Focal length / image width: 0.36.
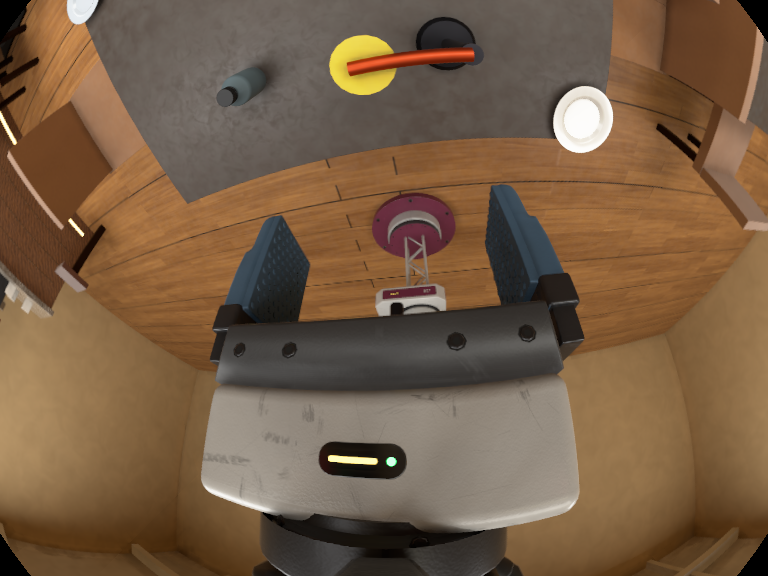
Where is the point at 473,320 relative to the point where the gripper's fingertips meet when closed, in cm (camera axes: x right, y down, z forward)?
(2.0, 3.7, -6.4)

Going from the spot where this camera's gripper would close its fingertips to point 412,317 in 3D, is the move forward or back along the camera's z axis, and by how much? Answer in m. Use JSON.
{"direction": "back", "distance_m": 0.060}

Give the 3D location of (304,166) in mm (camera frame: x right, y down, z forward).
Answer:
(-460, -702, 1438)

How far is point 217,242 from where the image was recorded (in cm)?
193.5

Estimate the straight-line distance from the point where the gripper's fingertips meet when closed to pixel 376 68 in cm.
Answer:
32.8

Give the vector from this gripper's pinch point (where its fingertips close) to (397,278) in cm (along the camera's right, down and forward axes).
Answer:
(11.1, -5.1, 217.4)

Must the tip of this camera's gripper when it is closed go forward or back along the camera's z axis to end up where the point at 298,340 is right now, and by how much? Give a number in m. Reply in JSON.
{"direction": "back", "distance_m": 0.057}

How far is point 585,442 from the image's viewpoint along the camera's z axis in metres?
3.128

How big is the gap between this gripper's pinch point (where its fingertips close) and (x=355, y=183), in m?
1.545

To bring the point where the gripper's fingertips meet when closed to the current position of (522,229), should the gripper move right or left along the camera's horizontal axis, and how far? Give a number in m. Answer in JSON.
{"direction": "right", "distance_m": 0.047}

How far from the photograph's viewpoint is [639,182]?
1.274 m

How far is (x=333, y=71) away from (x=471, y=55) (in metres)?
0.202

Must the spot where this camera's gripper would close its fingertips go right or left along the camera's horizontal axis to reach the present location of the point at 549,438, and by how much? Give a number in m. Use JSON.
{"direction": "right", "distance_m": 0.032}

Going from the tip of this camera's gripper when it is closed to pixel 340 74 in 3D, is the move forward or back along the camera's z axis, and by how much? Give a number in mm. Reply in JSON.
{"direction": "forward", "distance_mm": 193}

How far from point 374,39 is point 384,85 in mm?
77

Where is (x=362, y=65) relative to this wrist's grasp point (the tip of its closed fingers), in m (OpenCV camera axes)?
(-0.032, -0.282, 0.167)

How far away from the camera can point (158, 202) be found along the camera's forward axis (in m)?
1.540

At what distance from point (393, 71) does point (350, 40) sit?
81 millimetres

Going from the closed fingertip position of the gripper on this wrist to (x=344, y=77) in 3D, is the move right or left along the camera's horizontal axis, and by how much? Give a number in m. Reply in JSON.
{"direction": "left", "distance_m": 0.061}

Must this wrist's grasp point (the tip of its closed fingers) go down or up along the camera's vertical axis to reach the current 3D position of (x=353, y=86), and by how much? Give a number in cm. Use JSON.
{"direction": "up", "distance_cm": 27.8}
